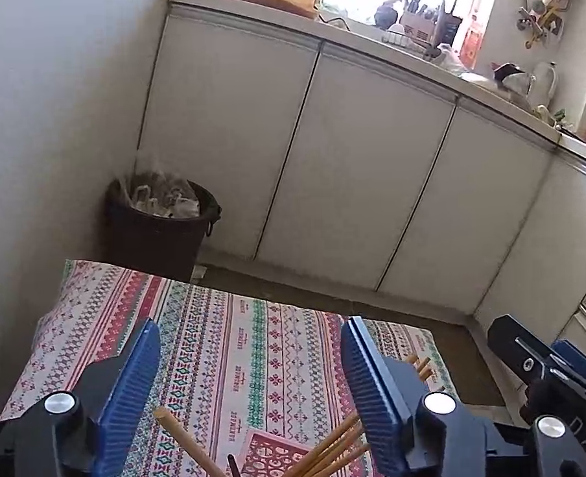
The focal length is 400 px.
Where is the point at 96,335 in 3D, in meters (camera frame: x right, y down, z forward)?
(-0.241, 0.123, 0.445)

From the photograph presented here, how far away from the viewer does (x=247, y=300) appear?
0.624m

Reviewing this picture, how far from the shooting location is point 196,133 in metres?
1.014

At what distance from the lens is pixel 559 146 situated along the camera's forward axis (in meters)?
1.035

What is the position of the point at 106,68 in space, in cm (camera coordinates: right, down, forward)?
(-34.9, -32.4, 65.1)

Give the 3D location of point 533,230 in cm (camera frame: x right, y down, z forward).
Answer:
(77.4, -2.0, 111.6)

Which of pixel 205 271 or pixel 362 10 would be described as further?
pixel 362 10

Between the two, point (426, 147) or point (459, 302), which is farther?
point (459, 302)

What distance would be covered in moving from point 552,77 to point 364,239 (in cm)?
113.1

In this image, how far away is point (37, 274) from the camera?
1.949ft

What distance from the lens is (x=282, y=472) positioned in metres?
0.319

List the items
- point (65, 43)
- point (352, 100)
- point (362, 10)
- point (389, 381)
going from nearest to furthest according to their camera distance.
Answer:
point (389, 381)
point (65, 43)
point (352, 100)
point (362, 10)

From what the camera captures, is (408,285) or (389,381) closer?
(389,381)

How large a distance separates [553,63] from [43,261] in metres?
1.941

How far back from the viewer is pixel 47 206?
57.6 centimetres

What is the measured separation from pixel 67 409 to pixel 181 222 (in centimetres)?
80.2

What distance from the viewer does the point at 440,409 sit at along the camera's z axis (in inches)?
2.61

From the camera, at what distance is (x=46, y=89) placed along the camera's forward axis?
46.3 cm

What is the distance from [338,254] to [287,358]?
689mm

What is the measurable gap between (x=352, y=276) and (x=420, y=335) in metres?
0.567

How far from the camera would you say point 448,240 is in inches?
46.75

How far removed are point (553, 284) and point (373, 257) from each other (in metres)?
0.568

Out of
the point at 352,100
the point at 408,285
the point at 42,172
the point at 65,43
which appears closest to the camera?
the point at 65,43
